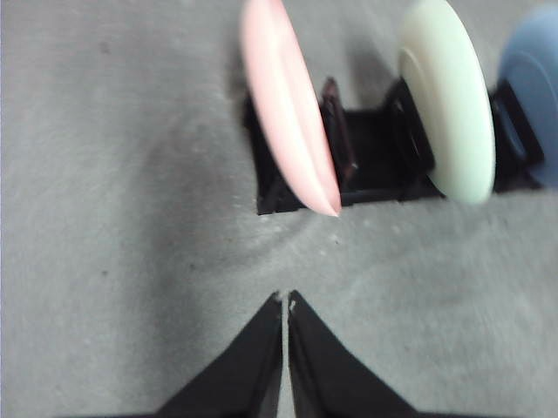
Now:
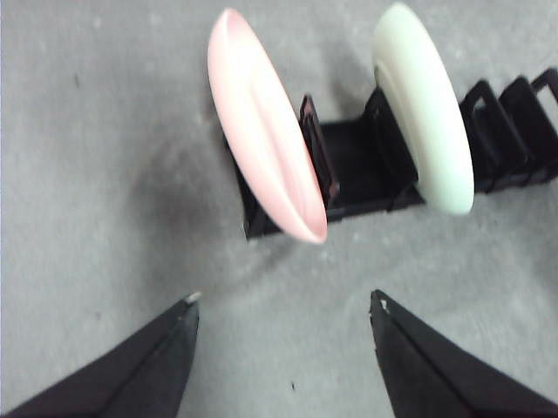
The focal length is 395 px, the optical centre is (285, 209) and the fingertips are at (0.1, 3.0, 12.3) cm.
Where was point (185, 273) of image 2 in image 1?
[194, 240]
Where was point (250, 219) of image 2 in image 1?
[263, 194]
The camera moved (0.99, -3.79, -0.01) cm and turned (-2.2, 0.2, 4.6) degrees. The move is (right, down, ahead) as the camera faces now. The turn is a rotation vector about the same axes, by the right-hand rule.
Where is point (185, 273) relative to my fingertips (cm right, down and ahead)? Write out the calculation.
In image 1: (194, 240)
Lens distortion: small
Corrected for the turn = (194, 240) rotated by (2.2, -0.2, -4.6) degrees = (195, 232)
Shift in y = 232 − 273 = -41 px
Pixels from centre = 232 − 209 = 23 px
Depth = (focal length × move down − pixels from centre × move ahead) ÷ shift = (395 × (-3.79) − 23 × (-0.01)) ÷ (-41) = (-1497.05 − (-0.23)) ÷ (-41) = -1496.82 ÷ (-41) = 36.5 cm
Right of the camera = (x − centre x) × depth ÷ focal length = (185 − 285) × 36.5 ÷ 395 = -9.2 cm
Down from the camera = (y − centre y) × depth ÷ focal length = (273 − 209) × 36.5 ÷ 395 = 5.9 cm
Offset = (right, down, depth) − fingertips = (-9.2, 5.9, 36.5) − (0.1, 3.0, 12.3) = (-9.3, 2.9, 24.2) cm
Between the fingers? no
